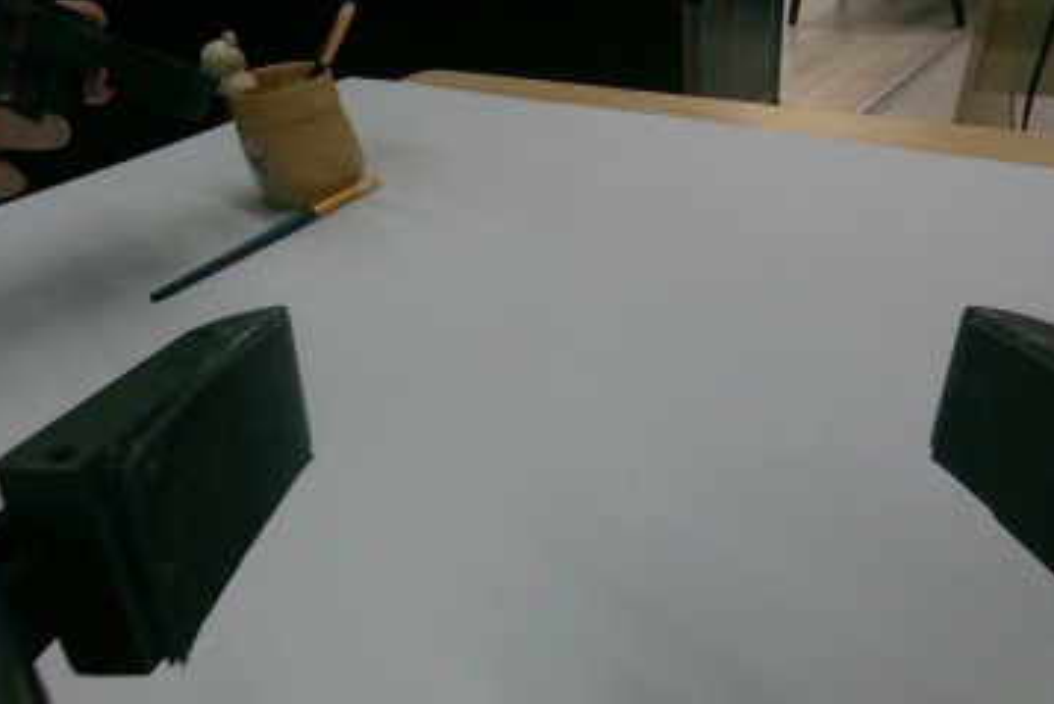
(1) Would it be wrong to say the tan ceramic cup is in the left half of the picture?
Solution: No.
(2) If the image is split into two equal columns numbered 0 and 1 from the left, which holds the tan ceramic cup, column 0 or column 1?
Solution: Column 0.
